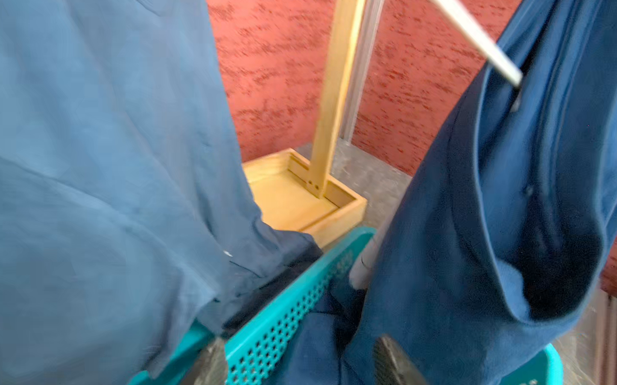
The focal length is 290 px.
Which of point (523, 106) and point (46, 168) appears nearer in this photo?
point (46, 168)

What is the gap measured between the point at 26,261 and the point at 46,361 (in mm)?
73

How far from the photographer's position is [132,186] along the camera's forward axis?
168 millimetres

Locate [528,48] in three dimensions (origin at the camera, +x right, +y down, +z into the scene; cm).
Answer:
(12.4, -7.6, 16.6)

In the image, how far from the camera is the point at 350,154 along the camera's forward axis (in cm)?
85.7

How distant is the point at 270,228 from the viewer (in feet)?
1.606

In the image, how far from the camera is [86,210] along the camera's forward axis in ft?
0.472

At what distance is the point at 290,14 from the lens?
0.600 metres

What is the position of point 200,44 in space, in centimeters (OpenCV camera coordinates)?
(-14.3, -18.2, 37.1)

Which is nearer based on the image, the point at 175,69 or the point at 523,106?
the point at 523,106

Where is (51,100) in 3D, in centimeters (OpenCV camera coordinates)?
(-11.3, -3.8, 12.2)

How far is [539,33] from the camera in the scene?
0.540 ft

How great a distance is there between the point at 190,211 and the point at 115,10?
0.135 m

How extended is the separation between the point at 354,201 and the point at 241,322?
32.7 cm

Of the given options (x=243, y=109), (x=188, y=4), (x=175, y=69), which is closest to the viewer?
(x=175, y=69)

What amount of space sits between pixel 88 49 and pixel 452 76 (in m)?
0.753

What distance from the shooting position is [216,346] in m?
0.087

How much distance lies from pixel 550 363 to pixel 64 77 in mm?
463

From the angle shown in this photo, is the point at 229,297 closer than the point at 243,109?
Yes

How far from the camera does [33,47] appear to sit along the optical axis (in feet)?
0.371

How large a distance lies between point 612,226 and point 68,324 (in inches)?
13.17

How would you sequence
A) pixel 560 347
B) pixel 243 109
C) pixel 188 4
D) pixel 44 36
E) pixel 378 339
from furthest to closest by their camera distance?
pixel 243 109 > pixel 560 347 > pixel 188 4 > pixel 44 36 > pixel 378 339

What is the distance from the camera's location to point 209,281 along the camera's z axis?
0.799 ft
